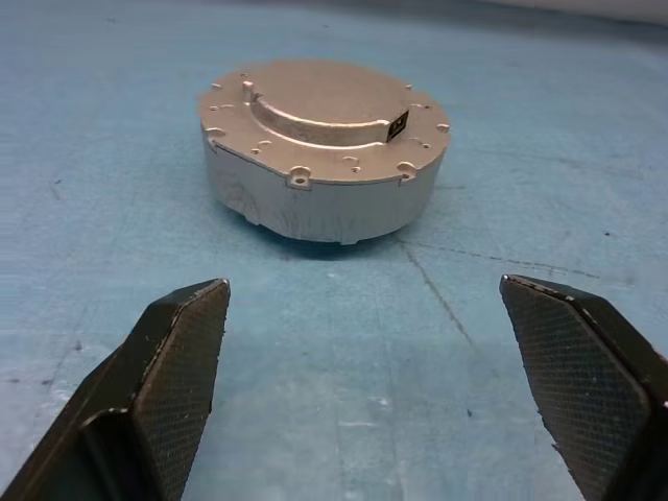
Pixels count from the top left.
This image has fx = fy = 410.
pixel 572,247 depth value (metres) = 0.190
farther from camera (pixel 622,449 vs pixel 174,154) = pixel 174,154
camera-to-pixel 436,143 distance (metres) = 0.165
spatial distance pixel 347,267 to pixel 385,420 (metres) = 0.063
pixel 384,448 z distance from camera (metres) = 0.122
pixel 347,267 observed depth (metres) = 0.169
